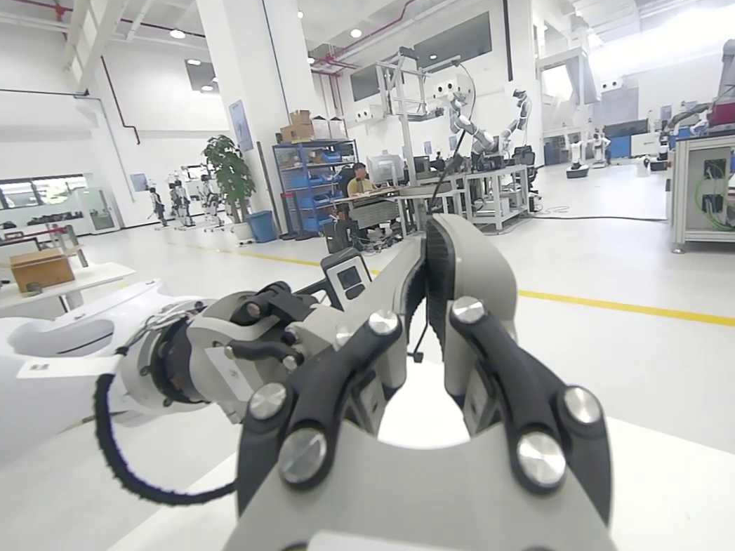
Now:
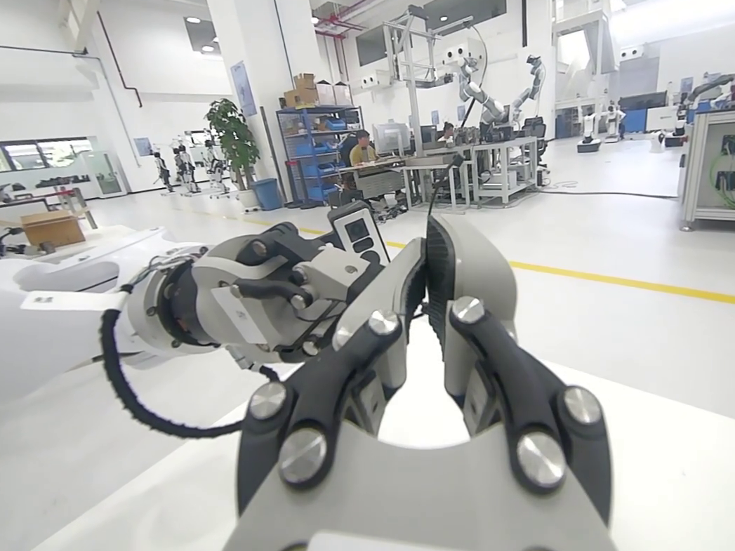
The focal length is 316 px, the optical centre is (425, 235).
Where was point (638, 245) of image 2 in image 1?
[632, 268]
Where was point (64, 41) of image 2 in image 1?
[67, 84]
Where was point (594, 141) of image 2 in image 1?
[583, 167]
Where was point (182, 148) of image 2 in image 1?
[178, 183]
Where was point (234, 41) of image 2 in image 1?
[233, 82]
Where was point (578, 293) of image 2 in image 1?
[576, 320]
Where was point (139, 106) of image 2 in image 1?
[137, 143]
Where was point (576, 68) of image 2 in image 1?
[560, 99]
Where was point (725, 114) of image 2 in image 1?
[704, 141]
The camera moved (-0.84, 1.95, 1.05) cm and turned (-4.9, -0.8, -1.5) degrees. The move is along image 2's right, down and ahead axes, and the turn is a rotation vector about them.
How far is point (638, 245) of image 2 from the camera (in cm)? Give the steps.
In image 1: (632, 268)
Lens distortion: small
Corrected for the turn = (632, 268) rotated by (4.9, 0.8, 1.5) degrees = (637, 247)
Parallax in y = 247 - 245 = 2 px, too small to triangulate
Estimated depth ≈ 242.9 cm
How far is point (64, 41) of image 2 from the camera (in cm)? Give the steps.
In image 1: (67, 84)
Lens distortion: small
Corrected for the turn = (67, 84) rotated by (4.9, 0.8, 1.5) degrees = (65, 42)
Parallax in x = 65 - 64 = 1 px, too small to triangulate
Estimated depth ≈ 596.3 cm
